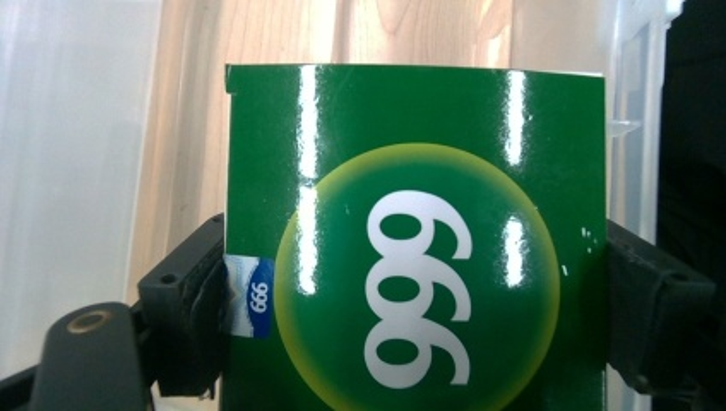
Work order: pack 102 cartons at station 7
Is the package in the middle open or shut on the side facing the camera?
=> The side facing the camera is shut.
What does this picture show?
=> A green box marked with 999 or 666 in white sits between two black gripper fingers, above a wooden surface with clear plastic at the sides.
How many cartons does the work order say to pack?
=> The work order says to pack 102 cartons.
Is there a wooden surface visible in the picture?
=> Yes, there is.
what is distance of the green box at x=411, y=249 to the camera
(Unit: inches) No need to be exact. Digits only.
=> 3
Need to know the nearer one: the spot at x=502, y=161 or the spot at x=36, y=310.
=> spot at x=502, y=161
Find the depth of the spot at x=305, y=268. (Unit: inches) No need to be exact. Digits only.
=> 3
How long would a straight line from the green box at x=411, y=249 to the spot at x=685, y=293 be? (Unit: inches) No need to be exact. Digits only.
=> 2
